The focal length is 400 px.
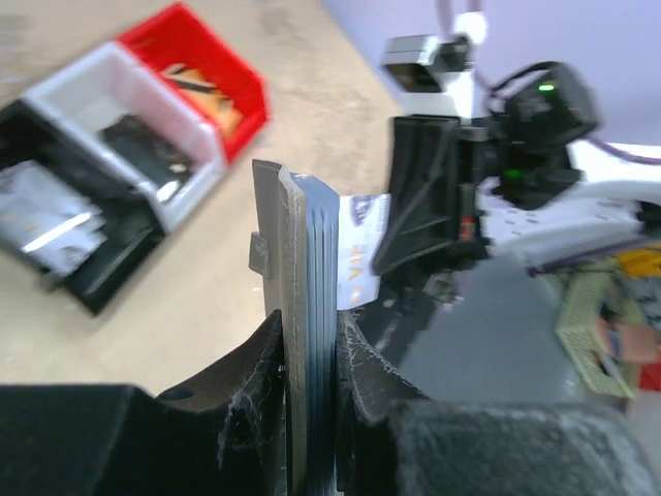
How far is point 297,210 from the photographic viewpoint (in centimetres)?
9.8

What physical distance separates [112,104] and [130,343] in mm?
293

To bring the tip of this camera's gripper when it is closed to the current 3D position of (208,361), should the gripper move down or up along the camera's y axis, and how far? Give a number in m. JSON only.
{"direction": "down", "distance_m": 0.106}

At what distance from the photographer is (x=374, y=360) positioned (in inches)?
3.74

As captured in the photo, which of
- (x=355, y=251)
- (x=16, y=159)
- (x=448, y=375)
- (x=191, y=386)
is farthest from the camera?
(x=448, y=375)

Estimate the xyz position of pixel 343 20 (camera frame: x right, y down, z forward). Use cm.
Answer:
(1.6, -48.5, 83.5)

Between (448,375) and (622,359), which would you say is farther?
(622,359)

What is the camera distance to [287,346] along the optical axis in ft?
0.34

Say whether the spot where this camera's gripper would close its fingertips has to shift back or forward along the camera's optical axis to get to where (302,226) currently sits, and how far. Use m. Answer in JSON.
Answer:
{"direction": "back", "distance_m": 0.051}

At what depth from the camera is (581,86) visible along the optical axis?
32.4cm

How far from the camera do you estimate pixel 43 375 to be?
0.38m

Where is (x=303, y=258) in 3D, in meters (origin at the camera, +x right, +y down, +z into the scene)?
(-0.008, 0.002, 0.097)

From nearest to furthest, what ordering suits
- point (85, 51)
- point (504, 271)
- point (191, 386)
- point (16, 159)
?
1. point (191, 386)
2. point (16, 159)
3. point (85, 51)
4. point (504, 271)

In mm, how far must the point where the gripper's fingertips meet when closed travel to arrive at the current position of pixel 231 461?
93

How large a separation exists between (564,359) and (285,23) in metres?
0.93

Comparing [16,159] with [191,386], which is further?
[16,159]

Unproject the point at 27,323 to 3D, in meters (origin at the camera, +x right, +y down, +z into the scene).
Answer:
(-0.302, 0.071, 0.388)

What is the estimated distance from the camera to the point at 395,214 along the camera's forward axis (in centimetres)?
30.9

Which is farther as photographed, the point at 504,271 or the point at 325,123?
the point at 504,271

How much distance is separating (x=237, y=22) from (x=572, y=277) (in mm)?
999

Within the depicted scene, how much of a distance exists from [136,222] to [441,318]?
0.52 meters

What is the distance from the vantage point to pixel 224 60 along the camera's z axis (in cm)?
54.2

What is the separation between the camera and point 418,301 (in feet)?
2.30

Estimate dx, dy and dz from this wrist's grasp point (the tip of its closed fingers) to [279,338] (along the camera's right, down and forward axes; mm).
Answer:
(-7, -1, -38)

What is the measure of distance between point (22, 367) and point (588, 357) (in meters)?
1.02

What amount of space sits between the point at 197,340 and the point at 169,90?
0.29m

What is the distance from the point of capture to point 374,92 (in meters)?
0.82
